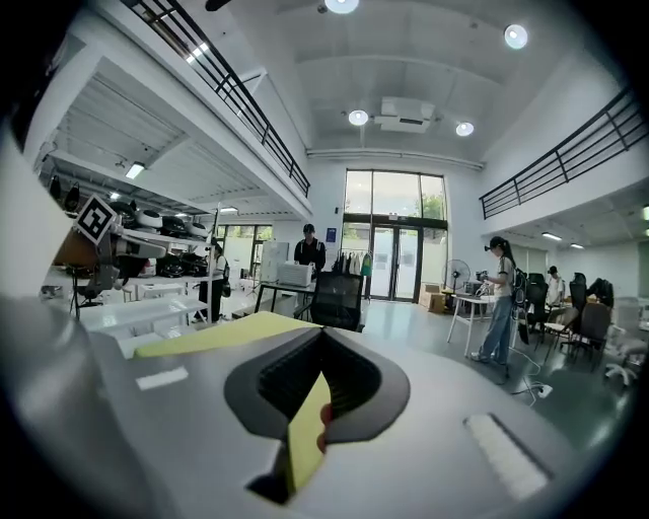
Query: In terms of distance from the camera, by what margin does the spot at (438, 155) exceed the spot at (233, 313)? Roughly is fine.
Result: From the viewpoint, the spot at (438, 155) is farther than the spot at (233, 313) by approximately 1.0 m.
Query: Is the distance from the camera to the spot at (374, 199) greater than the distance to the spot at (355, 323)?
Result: Yep
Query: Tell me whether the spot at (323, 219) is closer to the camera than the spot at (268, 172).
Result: Nope
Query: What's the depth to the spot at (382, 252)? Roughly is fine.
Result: The depth at the spot at (382, 252) is 4.5 m.
